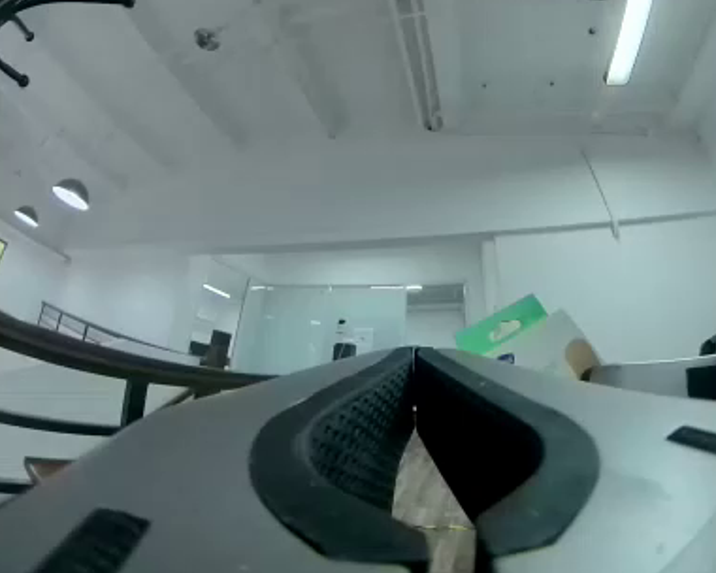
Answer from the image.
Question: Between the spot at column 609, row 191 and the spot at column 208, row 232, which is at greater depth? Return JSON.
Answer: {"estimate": "spot at column 208, row 232"}

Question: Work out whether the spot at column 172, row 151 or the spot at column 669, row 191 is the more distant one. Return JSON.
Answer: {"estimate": "spot at column 172, row 151"}

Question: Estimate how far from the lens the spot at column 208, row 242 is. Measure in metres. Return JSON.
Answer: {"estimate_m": 3.90}

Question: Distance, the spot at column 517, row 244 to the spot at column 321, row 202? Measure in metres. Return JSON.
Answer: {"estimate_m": 2.27}

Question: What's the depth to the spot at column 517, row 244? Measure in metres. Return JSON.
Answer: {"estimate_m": 2.47}

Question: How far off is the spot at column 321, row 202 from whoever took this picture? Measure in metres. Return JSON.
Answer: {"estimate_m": 3.35}

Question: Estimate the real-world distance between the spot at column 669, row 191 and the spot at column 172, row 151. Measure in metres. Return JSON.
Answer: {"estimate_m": 7.25}

